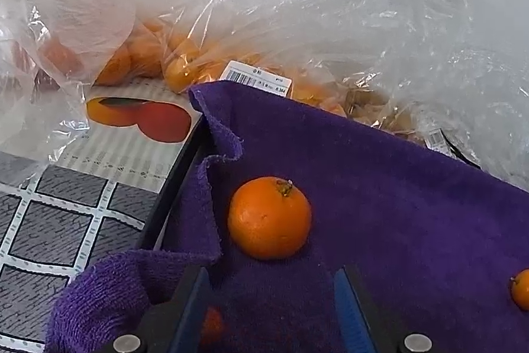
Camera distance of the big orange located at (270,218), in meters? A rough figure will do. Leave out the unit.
0.17

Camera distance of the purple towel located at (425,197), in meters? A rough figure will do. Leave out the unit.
0.28

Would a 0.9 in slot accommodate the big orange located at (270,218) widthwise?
no

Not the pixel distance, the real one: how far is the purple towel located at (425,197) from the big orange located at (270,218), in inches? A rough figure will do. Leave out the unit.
7

